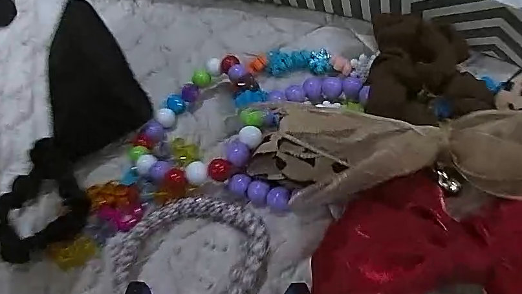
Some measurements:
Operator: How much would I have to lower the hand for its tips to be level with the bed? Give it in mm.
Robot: 16 mm
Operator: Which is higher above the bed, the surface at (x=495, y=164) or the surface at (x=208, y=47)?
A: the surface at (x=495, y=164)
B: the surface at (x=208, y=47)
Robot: A
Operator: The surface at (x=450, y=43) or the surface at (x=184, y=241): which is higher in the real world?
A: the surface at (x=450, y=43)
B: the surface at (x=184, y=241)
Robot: A
